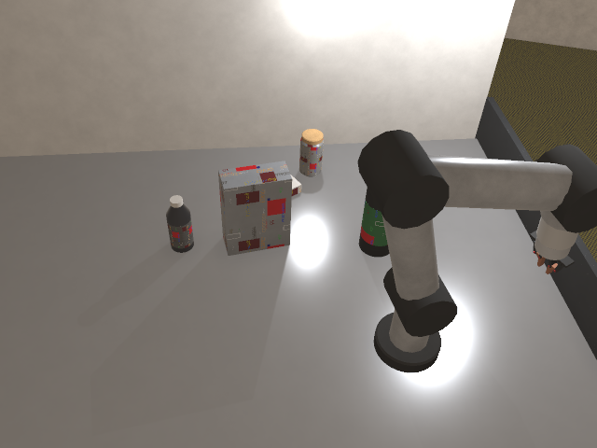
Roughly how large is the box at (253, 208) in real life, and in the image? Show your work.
Real span: about 16.6 cm
Endpoints: (221, 213), (290, 203)
Span in pixels = sqrt((290 - 221)^2 + (213 - 203)^2) = 70 px
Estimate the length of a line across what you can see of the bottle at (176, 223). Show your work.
Real span: about 5.3 cm
Endpoints: (168, 225), (190, 222)
Span in pixels = sqrt((190 - 168)^2 + (225 - 222)^2) = 22 px
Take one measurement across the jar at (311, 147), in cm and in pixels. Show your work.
Real span: about 13.4 cm
Endpoints: (310, 176), (312, 129)
Span in pixels = sqrt((312 - 310)^2 + (176 - 129)^2) = 47 px
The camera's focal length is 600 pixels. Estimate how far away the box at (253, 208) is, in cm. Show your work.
Distance from the camera = focal length * real span / span in pixels = 600 * 16.6 / 70 = 142.3 cm
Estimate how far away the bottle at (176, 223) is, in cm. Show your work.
Distance from the camera = focal length * real span / span in pixels = 600 * 5.3 / 22 = 144.5 cm
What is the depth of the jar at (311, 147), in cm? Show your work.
Distance from the camera = focal length * real span / span in pixels = 600 * 13.4 / 47 = 171.1 cm
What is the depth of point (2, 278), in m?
1.432
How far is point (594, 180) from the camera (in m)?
1.019
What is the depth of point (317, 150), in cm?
167.6
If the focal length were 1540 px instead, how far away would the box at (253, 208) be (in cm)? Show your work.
Distance from the camera = focal length * real span / span in pixels = 1540 * 16.6 / 70 = 365.2 cm
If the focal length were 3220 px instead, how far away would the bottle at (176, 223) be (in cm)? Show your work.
Distance from the camera = focal length * real span / span in pixels = 3220 * 5.3 / 22 = 775.7 cm
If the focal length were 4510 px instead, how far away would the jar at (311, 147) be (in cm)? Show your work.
Distance from the camera = focal length * real span / span in pixels = 4510 * 13.4 / 47 = 1285.8 cm
